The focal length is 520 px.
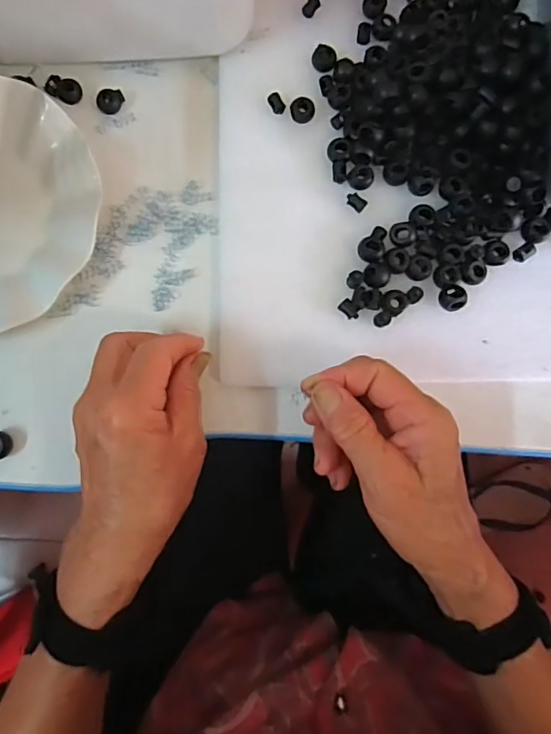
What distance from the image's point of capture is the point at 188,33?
0.334 m

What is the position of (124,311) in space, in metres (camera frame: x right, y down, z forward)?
(-0.106, -0.041, 0.355)

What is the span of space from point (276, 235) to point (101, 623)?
252 millimetres

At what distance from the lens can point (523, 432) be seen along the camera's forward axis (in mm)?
360

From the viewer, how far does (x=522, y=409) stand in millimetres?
359

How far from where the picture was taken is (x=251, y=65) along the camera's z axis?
35.7 cm

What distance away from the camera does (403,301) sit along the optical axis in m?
0.345

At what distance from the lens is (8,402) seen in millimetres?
343

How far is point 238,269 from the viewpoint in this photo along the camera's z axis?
0.348 meters

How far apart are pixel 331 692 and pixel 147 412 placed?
0.228 m

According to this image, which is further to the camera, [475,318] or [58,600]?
[475,318]

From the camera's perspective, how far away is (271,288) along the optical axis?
34.7cm

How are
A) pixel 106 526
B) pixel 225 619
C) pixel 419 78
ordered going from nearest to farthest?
pixel 106 526 → pixel 419 78 → pixel 225 619

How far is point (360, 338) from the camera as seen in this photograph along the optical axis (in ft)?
1.152

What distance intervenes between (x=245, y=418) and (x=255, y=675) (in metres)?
0.190

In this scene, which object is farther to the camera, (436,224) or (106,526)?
(436,224)

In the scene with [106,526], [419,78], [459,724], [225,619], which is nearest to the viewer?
[106,526]

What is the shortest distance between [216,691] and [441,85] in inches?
17.53

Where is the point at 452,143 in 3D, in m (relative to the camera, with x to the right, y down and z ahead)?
(0.122, -0.156, 0.347)

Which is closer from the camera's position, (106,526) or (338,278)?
(106,526)

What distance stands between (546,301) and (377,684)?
28.3 cm

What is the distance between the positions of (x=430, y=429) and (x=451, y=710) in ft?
0.718

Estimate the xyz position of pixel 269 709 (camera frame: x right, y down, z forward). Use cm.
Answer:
(-0.5, 21.6, 35.6)
